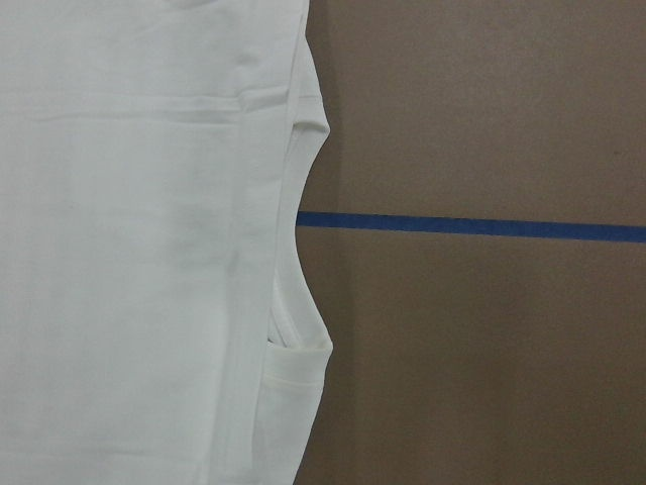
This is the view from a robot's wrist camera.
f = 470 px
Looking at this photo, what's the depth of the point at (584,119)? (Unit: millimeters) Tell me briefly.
About 299 mm from the camera.
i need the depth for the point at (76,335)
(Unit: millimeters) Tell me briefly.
Close to 310 mm.
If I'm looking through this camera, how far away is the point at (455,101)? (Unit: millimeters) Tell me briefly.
Close to 311 mm.
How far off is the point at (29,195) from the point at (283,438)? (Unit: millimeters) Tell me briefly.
Around 243 mm, point to point.
